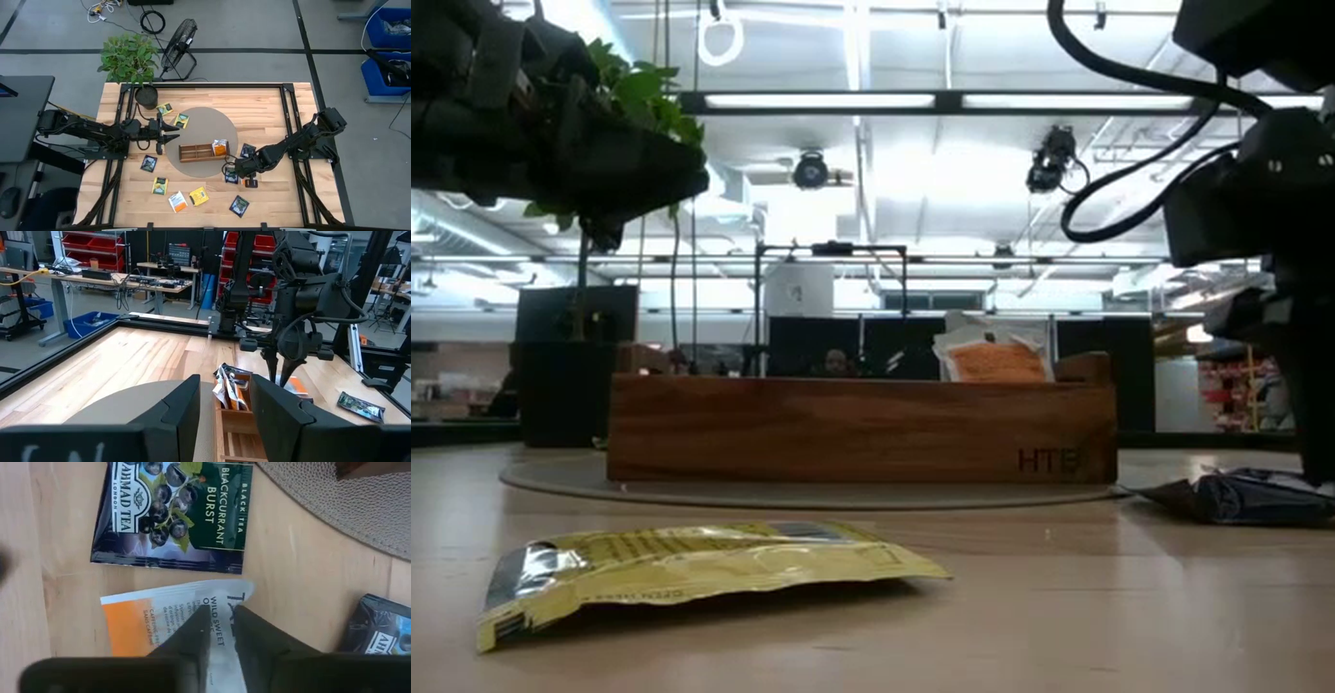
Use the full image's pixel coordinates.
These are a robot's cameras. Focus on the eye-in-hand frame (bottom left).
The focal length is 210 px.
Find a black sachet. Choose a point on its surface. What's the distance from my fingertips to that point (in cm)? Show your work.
Where the fingertips would meet: at (224, 614), depth: about 10.9 cm
Black sachet: at (173, 509), depth: about 10.0 cm
Forward = object depth - fingertip depth = 10.0 - 10.9 = -0.9 cm
Right of the fingertips: about -2.5 cm
Down from the fingertips: about -5.2 cm
Straight-line distance = sqrt(forward^2 + right^2 + down^2) = sqrt((-0.9)^2 + (-2.5)^2 + (-5.2)^2) = 5.8 cm
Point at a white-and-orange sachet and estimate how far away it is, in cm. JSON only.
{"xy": [161, 624], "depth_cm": 11.2}
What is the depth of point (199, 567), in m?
0.105
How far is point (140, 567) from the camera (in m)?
0.108
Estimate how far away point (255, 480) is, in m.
0.102
